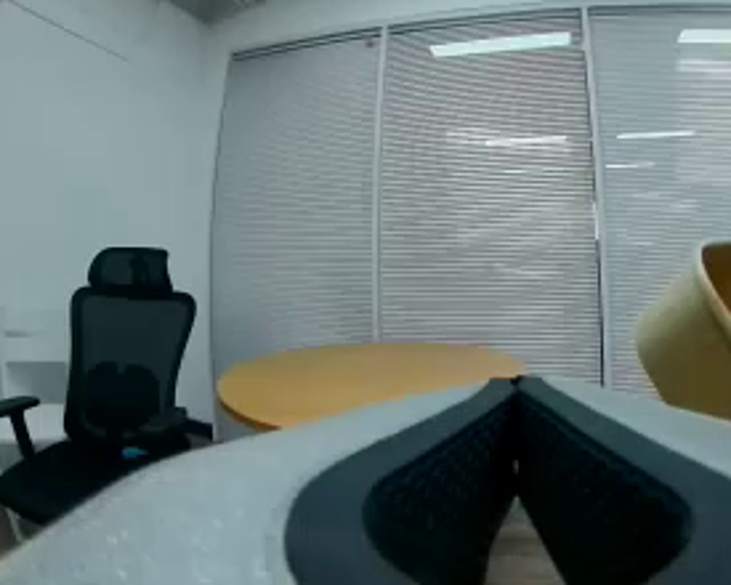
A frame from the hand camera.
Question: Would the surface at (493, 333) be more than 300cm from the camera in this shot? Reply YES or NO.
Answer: NO

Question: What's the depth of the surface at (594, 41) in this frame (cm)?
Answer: 147.3

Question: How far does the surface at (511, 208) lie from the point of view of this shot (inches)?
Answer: 69.0

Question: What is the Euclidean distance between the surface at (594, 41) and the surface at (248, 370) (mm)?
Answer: 2093

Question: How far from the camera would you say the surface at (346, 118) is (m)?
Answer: 2.108

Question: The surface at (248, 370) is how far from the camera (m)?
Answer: 1.522

